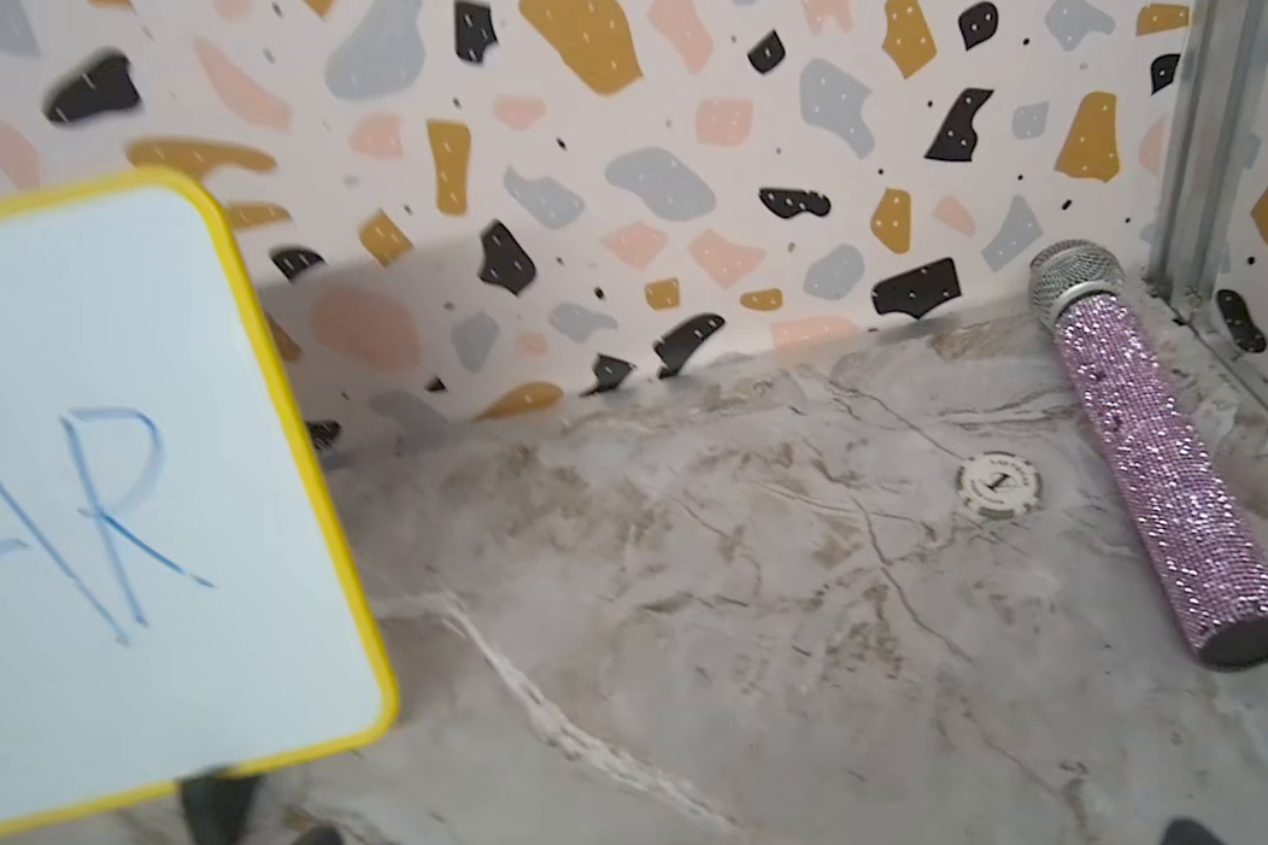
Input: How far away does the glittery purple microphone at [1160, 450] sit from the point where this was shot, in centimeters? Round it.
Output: about 34 centimeters
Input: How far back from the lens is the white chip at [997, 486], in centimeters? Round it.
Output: about 39 centimeters
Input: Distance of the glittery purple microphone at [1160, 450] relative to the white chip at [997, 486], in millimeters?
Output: about 75 millimeters
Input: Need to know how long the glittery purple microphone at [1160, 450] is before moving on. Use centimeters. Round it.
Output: about 22 centimeters
